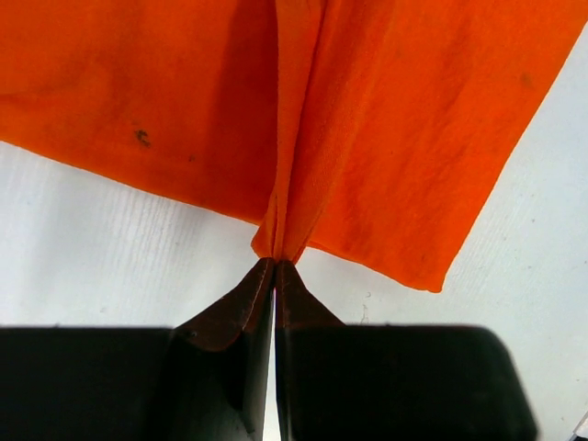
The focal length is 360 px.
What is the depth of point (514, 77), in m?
0.204
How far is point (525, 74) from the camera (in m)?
0.205
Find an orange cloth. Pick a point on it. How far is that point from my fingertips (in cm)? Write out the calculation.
Where the fingertips would meet: at (276, 267), depth: about 14.9 cm
Orange cloth: at (402, 155), depth: about 20.7 cm
Forward = object depth - fingertip depth = 20.7 - 14.9 = 5.8 cm
Right of the fingertips: about 7.1 cm
Down from the fingertips: about -5.8 cm
Straight-line distance = sqrt(forward^2 + right^2 + down^2) = sqrt(5.8^2 + 7.1^2 + (-5.8)^2) = 10.8 cm
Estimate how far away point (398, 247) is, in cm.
22.3
